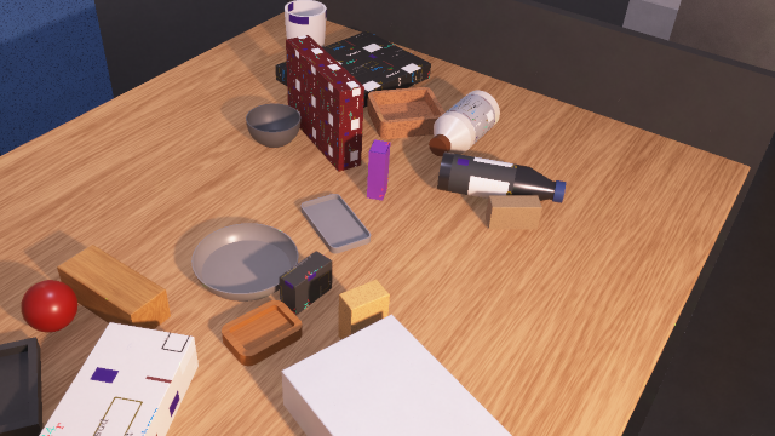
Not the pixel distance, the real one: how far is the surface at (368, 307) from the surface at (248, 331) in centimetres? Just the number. 14.1
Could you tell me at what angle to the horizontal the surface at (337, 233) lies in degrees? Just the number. 0
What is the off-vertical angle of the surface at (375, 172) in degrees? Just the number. 0
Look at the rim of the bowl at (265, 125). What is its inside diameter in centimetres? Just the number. 7.8
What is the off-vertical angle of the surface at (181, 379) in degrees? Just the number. 0
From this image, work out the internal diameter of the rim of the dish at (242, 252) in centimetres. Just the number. 12.3
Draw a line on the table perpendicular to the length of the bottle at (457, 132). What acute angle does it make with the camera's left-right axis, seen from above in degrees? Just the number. 31
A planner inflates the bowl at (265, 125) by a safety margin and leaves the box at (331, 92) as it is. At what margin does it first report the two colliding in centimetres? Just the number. 0.7
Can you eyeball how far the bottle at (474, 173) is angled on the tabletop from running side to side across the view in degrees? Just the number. 13
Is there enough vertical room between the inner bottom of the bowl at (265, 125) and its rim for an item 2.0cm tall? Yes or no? yes
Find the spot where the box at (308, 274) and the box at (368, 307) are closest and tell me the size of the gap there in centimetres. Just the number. 5.6
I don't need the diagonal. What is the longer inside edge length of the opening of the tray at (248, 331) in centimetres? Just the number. 6.3
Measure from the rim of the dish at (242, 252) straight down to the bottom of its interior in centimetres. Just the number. 2.0
